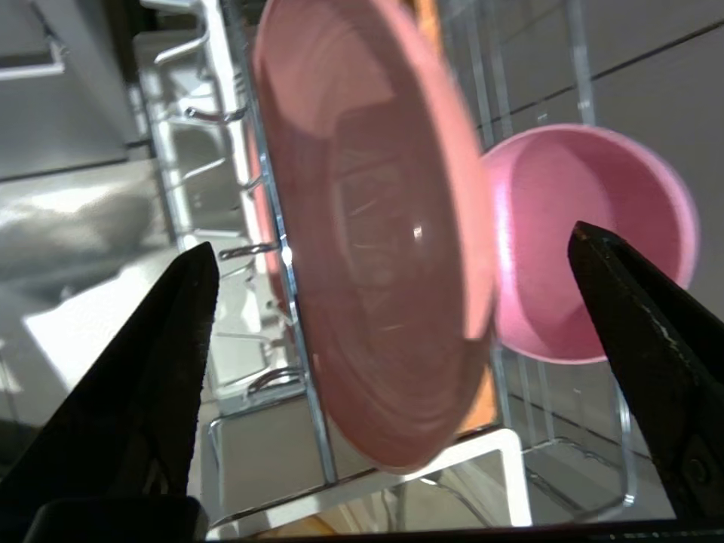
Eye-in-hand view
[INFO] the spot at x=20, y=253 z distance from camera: 26.5 inches
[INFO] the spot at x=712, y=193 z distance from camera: 12.9 inches
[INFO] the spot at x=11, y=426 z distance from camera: 27.0 inches
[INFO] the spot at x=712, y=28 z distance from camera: 12.2 inches
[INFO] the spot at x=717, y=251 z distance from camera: 13.0 inches
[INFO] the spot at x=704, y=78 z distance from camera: 12.6 inches
